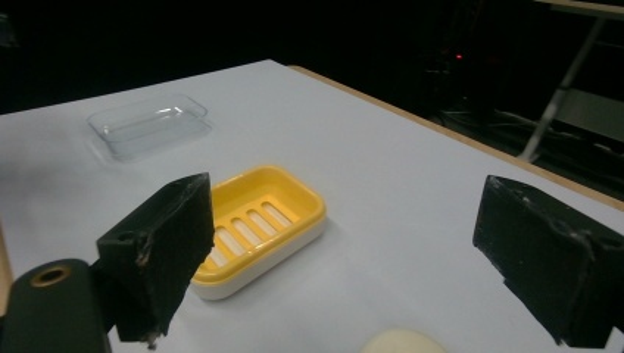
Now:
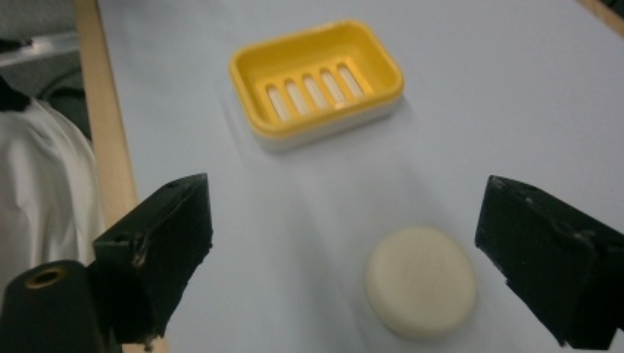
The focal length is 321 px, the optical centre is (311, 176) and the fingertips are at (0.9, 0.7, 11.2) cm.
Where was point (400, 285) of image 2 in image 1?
out of view
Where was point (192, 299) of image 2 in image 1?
out of view
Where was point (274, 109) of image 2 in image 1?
[209, 258]
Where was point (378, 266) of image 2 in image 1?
out of view
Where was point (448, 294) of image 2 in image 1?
out of view
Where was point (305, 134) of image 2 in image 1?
[248, 273]
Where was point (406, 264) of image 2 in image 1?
out of view
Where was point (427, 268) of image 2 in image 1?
out of view
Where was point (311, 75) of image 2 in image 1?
[239, 218]
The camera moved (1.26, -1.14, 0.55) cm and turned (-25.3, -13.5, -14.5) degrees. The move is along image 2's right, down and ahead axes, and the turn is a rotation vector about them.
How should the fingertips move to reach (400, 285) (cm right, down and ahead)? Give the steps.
In image 1: out of view, so can't triangulate
Depth: about 18.5 cm
Right of the camera = (x - centre x) * depth / focal length = (400 - 311) * 18.5 / 321 = 5.1 cm
Down from the camera = (y - centre y) * depth / focal length = (285 - 176) * 18.5 / 321 = 6.3 cm
Offset = (right, down, depth) - fingertips = (5.1, 6.3, 18.5) - (0.9, 0.7, 11.2) = (4.2, 5.6, 7.3) cm
Between the fingers? no
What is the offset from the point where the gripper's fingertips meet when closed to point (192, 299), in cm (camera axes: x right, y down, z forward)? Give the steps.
In image 1: out of view, so can't triangulate
Depth: about 21.2 cm
Right of the camera = (x - centre x) * depth / focal length = (192 - 311) * 21.2 / 321 = -7.9 cm
Down from the camera = (y - centre y) * depth / focal length = (299 - 176) * 21.2 / 321 = 8.1 cm
Offset = (right, down, depth) - fingertips = (-7.9, 8.1, 21.2) - (0.9, 0.7, 11.2) = (-8.8, 7.4, 10.0) cm
Between the fingers? no
